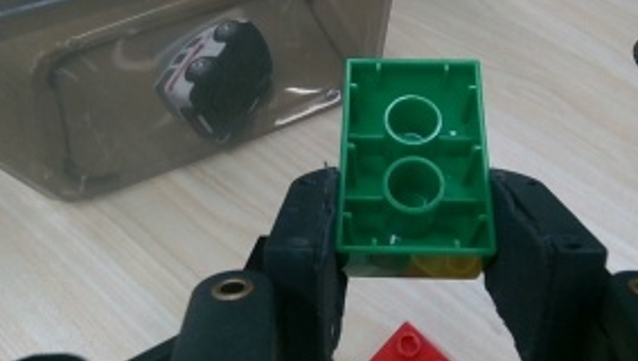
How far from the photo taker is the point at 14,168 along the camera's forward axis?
0.747ft

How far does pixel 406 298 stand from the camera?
0.230m

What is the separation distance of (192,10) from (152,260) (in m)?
0.127

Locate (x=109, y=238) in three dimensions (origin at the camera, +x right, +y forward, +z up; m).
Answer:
(-0.105, 0.259, -0.029)

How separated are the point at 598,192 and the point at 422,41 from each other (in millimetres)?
141

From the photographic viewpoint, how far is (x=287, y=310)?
7.5 cm

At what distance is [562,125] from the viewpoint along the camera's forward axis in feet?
0.886

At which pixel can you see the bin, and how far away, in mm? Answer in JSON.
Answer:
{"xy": [100, 89], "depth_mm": 203}

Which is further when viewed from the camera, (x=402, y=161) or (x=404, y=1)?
(x=404, y=1)

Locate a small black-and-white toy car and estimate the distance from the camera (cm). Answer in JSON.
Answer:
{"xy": [215, 75], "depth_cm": 22.2}

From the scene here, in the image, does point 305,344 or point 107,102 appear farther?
point 107,102

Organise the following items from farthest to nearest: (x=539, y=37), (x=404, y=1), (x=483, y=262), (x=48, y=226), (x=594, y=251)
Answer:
(x=404, y=1)
(x=539, y=37)
(x=48, y=226)
(x=483, y=262)
(x=594, y=251)

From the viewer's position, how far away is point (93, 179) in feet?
0.833

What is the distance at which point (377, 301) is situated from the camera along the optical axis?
0.755 feet

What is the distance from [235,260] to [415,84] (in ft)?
0.550

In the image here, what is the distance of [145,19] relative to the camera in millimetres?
179

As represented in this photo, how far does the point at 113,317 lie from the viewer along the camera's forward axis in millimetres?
239

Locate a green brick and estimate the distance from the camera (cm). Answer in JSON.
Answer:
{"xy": [413, 156], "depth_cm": 9.0}

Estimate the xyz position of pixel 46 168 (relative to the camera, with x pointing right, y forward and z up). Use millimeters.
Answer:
(-122, 234, 6)

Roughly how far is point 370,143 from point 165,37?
127mm
